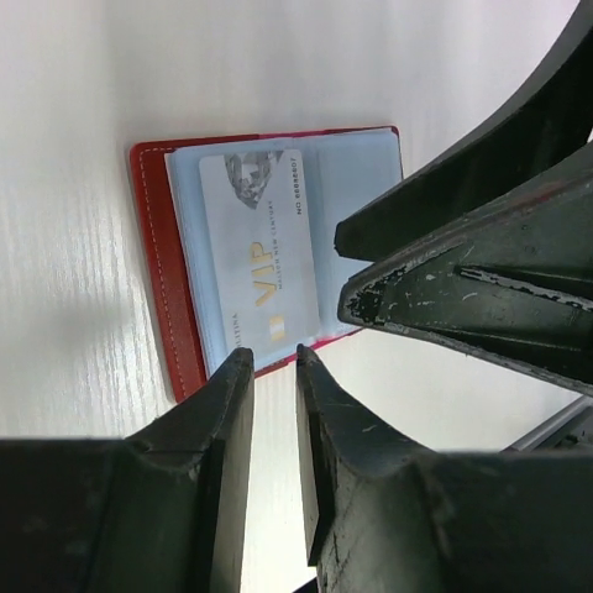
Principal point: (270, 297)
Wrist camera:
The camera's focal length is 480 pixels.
Input: Give the position of the silvery VIP credit card in the camera frame (x right, y down, z forward), in inches.
Output: (-0.3, -1.7, 7.9)
